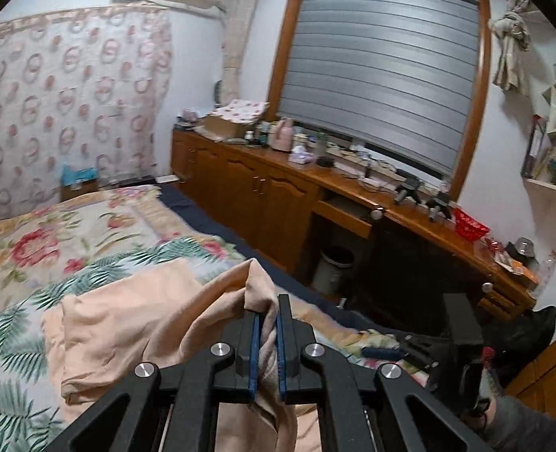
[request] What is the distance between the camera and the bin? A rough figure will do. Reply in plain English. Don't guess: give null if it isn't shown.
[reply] The bin sits 134 centimeters from the camera.
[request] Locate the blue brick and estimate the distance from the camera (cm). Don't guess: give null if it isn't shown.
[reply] null
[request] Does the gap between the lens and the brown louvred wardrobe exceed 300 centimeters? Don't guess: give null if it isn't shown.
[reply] null
